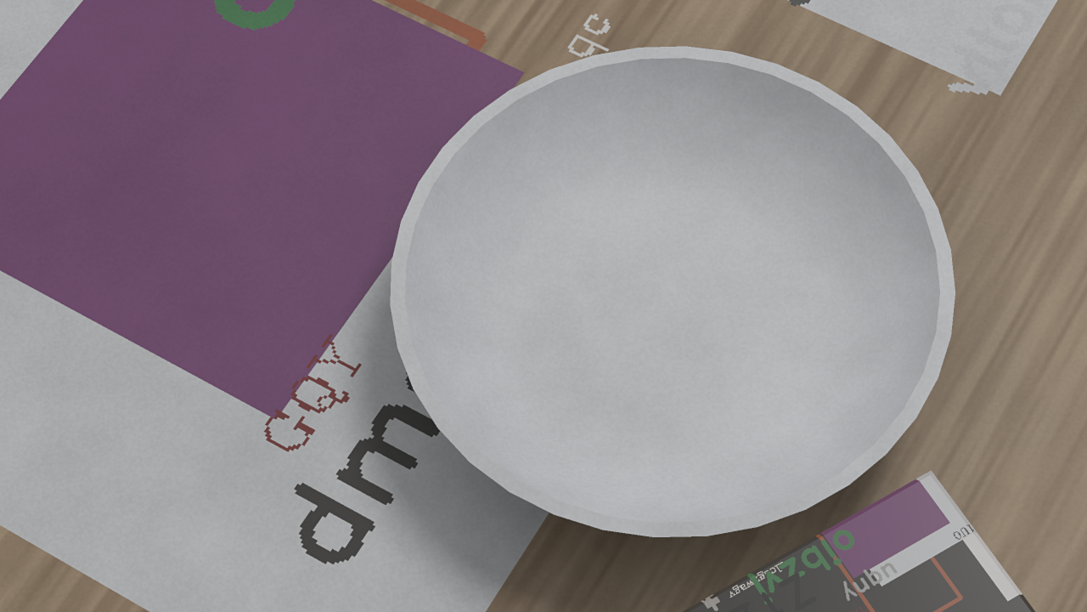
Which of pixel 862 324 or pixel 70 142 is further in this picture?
pixel 70 142

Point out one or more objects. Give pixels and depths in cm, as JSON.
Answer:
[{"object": "bowl", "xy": [672, 291], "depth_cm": 48.6}]

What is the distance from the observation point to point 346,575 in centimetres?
46.3

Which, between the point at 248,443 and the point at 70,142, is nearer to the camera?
the point at 248,443

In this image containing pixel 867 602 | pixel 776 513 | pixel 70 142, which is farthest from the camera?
pixel 70 142

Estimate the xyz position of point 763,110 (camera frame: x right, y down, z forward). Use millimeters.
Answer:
(47, -41, 494)

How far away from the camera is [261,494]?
0.472 m

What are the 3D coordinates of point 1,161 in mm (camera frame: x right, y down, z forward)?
(-119, -32, 513)

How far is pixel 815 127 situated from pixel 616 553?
0.329 feet

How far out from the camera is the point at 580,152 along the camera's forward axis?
49.8 centimetres

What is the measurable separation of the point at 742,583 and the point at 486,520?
148 mm

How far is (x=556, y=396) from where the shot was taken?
47.6cm

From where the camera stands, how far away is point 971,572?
324mm

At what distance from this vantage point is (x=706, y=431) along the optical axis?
0.471 m

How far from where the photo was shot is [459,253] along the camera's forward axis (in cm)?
48.4

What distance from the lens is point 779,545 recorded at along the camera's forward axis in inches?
18.20

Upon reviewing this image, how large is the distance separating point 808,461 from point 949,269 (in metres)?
0.049

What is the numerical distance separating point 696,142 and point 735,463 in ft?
0.244
